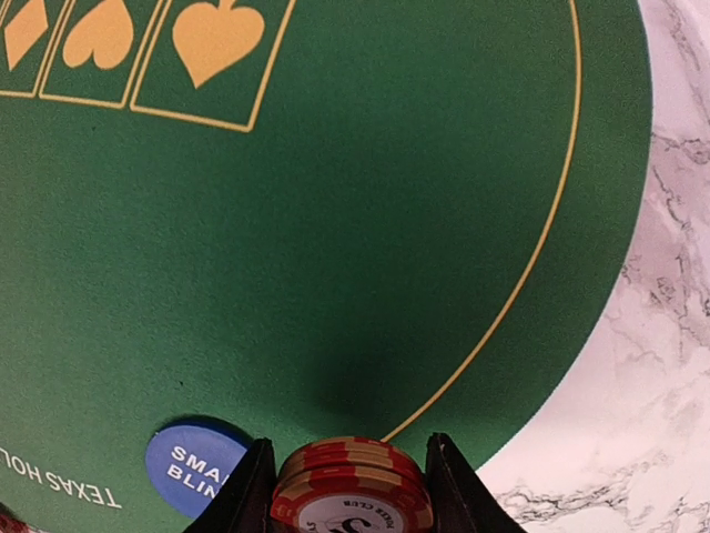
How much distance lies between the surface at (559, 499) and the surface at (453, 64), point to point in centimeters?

Roughly 17.6 cm.

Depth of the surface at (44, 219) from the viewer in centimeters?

Close to 10.5 cm.

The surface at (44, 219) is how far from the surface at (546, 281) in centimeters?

Roughly 17.2 cm.

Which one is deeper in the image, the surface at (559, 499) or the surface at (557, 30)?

The surface at (559, 499) is more distant.

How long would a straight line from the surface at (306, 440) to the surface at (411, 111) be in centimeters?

Best guess: 10.8 cm.

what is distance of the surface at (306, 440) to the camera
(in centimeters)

It's about 11.7 cm away.

